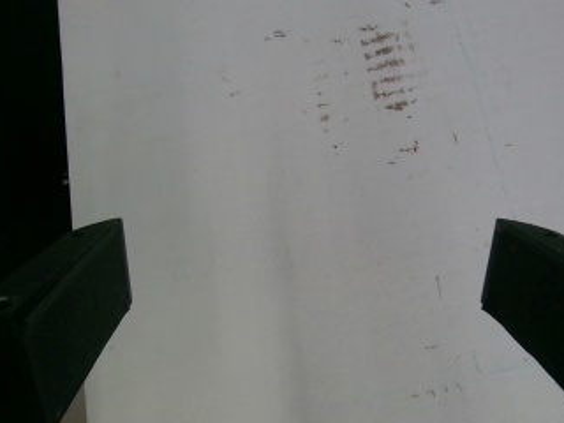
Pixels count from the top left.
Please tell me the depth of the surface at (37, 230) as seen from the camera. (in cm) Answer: Around 38.2 centimetres.
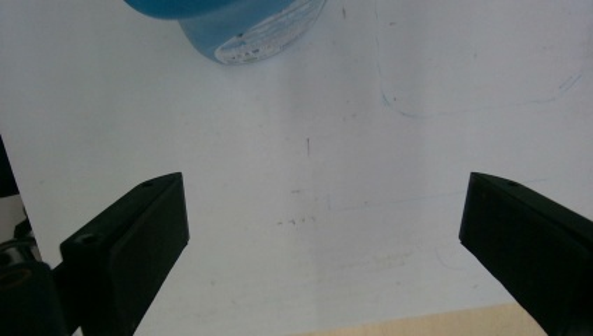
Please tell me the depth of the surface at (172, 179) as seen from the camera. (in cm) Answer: Around 9.0 centimetres.
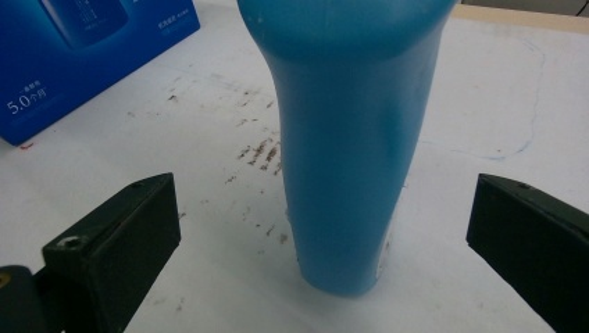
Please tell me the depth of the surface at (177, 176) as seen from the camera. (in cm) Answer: Around 23.0 centimetres.
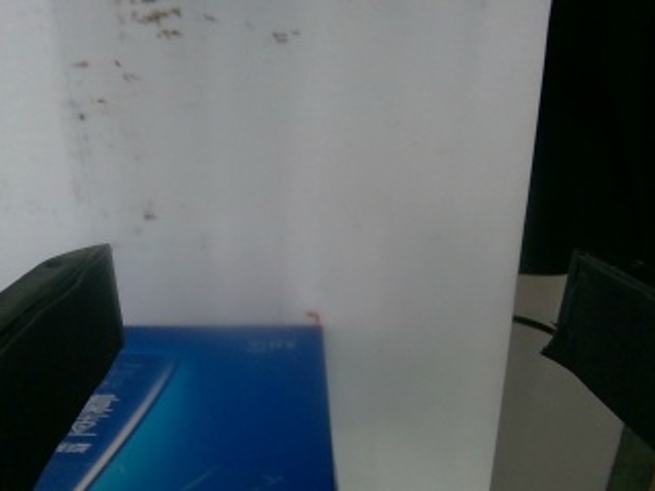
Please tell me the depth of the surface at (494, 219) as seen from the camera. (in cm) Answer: Around 31.3 centimetres.
